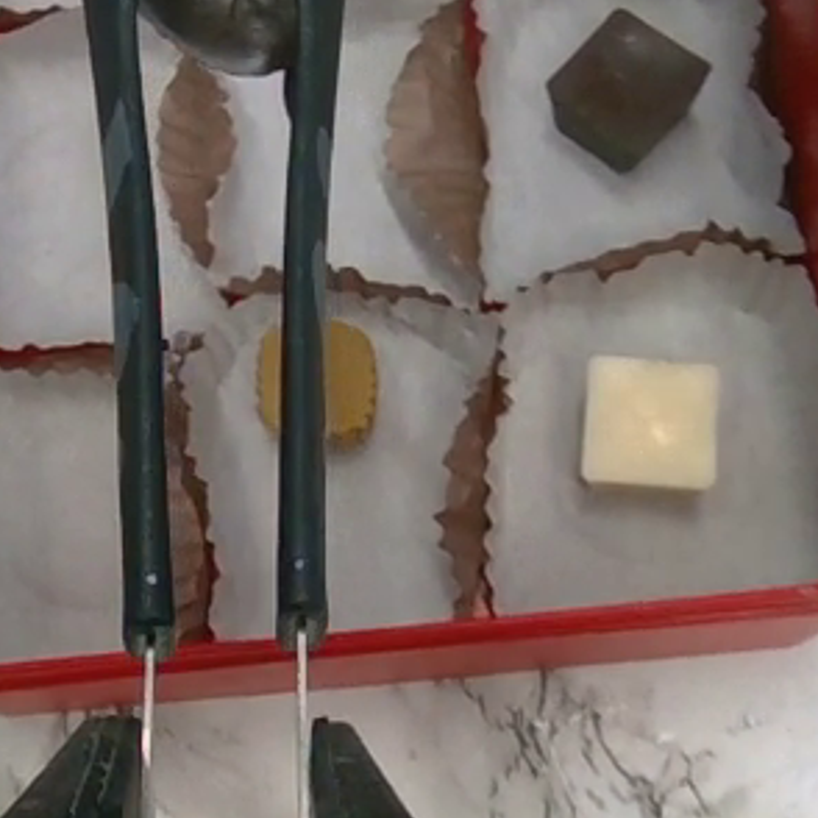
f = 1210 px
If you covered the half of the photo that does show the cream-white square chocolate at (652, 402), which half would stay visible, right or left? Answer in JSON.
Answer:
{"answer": "left"}
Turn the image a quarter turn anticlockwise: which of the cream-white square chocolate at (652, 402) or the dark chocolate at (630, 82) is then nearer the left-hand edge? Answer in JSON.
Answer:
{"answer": "the dark chocolate"}
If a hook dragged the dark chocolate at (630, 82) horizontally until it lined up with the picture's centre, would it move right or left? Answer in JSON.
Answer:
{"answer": "left"}
